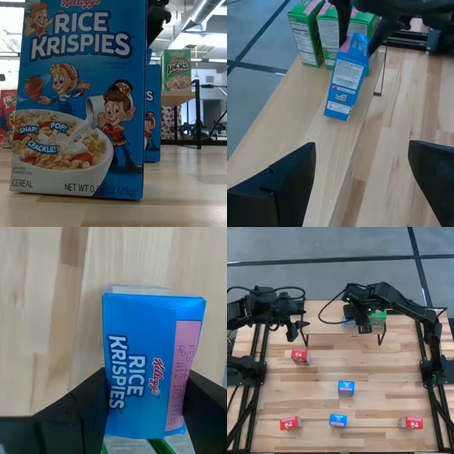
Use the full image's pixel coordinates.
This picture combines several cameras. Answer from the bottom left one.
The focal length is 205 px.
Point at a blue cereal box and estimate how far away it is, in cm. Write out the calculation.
Position in the image: (149, 375)
Edge pixels: (104, 360), (191, 364)
Span in the image = √((191 - 104)² + (364 - 360)²) = 87 px
Actual span ≈ 3.9 cm
Distance from the camera = focal length × actual span / span in the image = 205 × 3.9 / 87 = 9.2 cm
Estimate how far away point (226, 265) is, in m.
0.24
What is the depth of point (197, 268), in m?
0.23
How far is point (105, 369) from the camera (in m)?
0.09
